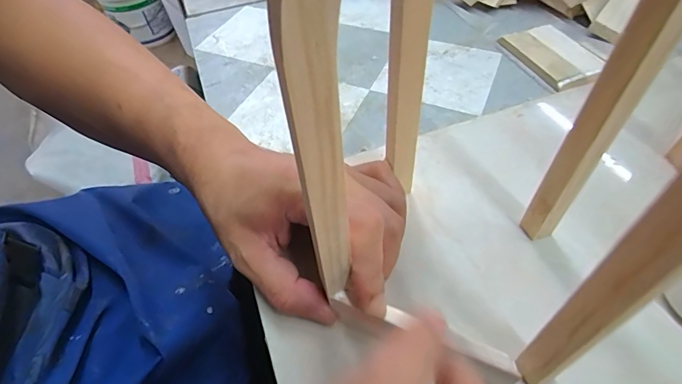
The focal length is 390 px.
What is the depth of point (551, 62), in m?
0.38
